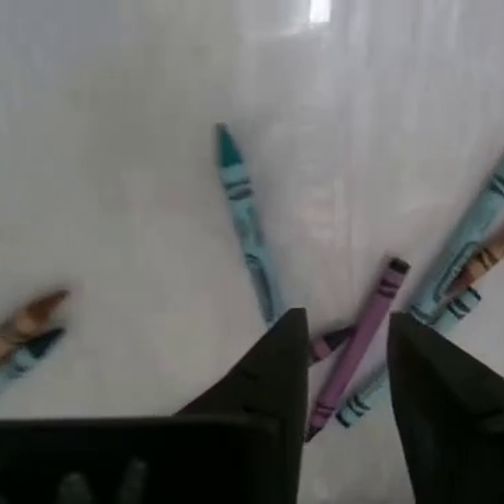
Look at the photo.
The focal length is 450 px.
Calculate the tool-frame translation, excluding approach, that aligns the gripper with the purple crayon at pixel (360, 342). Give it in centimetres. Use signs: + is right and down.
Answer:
1.2, 4.5
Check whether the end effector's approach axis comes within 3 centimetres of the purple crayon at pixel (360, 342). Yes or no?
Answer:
No
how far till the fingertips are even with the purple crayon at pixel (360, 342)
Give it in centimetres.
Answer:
6.9
